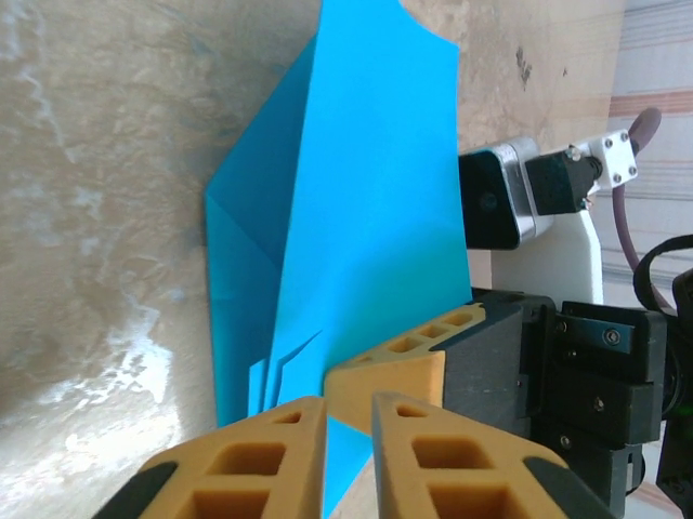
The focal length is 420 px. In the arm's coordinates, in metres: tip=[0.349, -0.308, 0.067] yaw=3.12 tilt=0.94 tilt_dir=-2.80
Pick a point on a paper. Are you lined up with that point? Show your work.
Paper: pixel (357, 217)
Where the gripper would land, going straight down: (222, 358)
Gap right in the picture: about 0.041 m
Gap up in the picture: about 0.039 m
Picture right, in the arm's axes = (cos(yaw), sin(yaw)) = (cos(3.12), sin(3.12)) = (-1.000, 0.022)
Picture up, in the arm's axes = (-sin(yaw), cos(yaw)) = (-0.022, -1.000)
Move = gap right * picture right + gap up * picture up = 0.041 * (-1.000, 0.022) + 0.039 * (-0.022, -1.000) = (-0.042, -0.038) m
Goal = tip + move = (0.349, -0.308) + (-0.042, -0.038) = (0.307, -0.346) m
Length of the move = sqrt((-0.042)^2 + (-0.038)^2) = 0.057 m
Lined up (within 0.02 m)? 0.057 >= 0.02, so no
